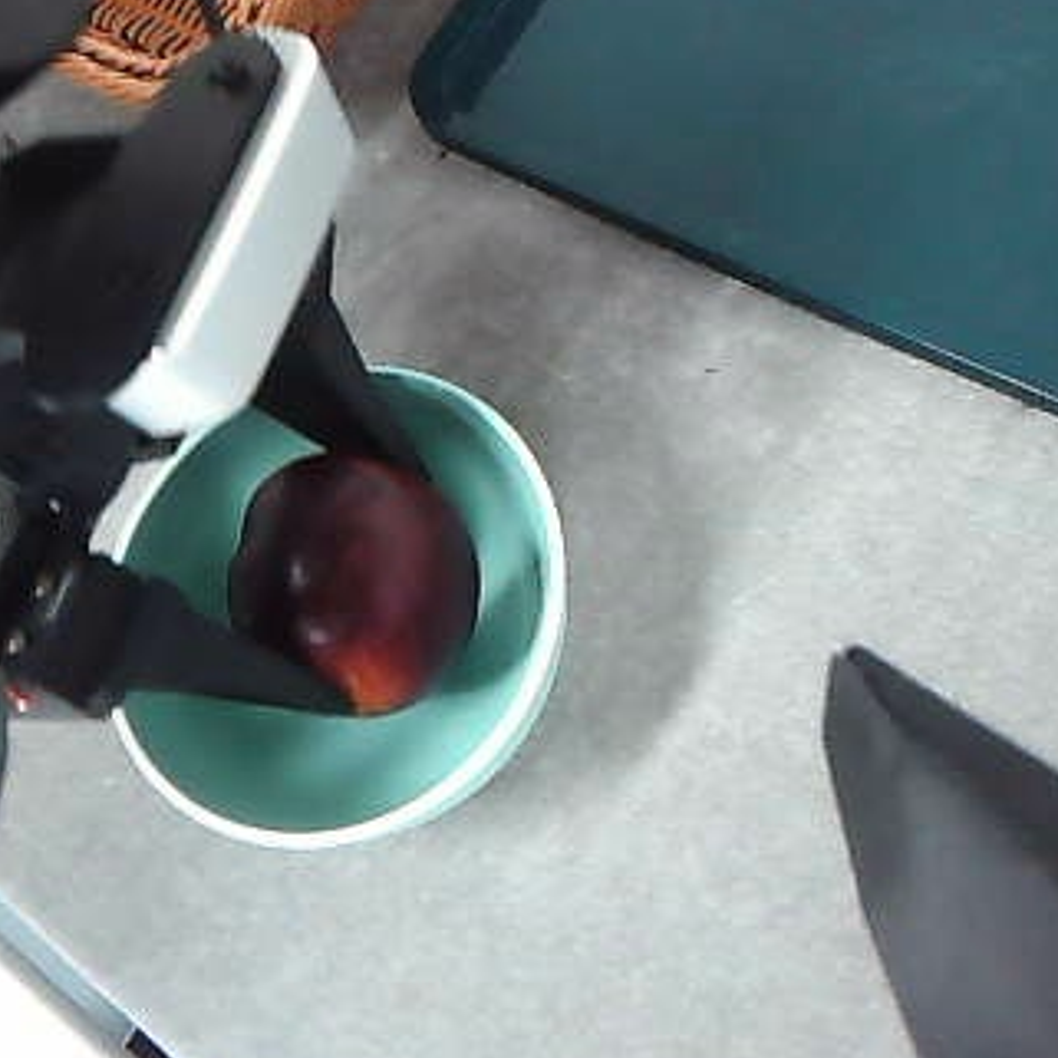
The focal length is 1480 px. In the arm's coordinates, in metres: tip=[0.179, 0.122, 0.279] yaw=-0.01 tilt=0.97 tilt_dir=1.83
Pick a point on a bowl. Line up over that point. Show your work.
Bowl: pixel (505, 650)
Spot straight below the gripper: (825, 1052)
Gap right in the image ~ -0.059 m
Gap up in the image ~ 0.085 m
Image right, in the arm's axes = (cos(yaw), sin(yaw)) = (cos(-0.01), sin(-0.01)) = (1.000, -0.010)
Image up, in the arm's axes = (-sin(yaw), cos(yaw)) = (0.010, 1.000)
Move = gap right * image right + gap up * image up = -0.059 * (1.000, -0.010) + 0.085 * (0.010, 1.000) = (-0.058, 0.086) m
Goal = tip + move = (0.179, 0.122) + (-0.058, 0.086) = (0.121, 0.208) m
Distance to move = sqrt((-0.058)**2 + 0.086**2) = 0.104 m
Lined up before the move (within 0.02 m)? 0.104 >= 0.02, so no
